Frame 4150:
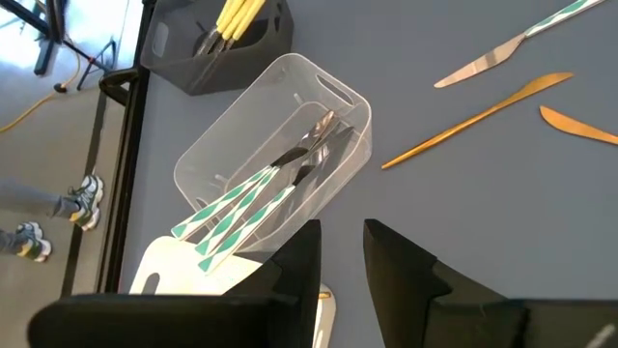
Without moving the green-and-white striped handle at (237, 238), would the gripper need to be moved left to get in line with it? Yes
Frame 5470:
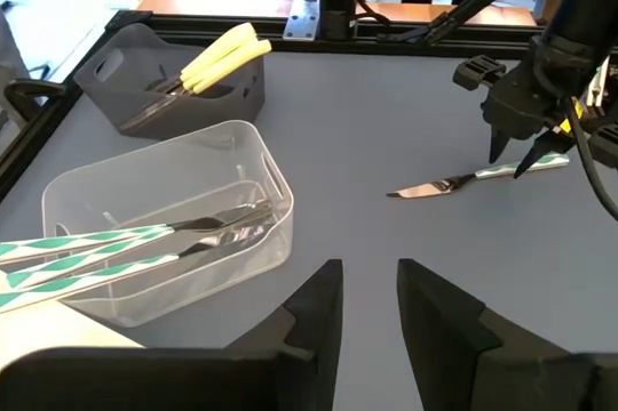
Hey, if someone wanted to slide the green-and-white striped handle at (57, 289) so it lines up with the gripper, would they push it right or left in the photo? Right
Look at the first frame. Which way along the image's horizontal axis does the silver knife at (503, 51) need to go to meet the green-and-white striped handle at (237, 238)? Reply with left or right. Left
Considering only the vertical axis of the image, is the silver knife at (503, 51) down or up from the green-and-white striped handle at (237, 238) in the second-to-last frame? Up
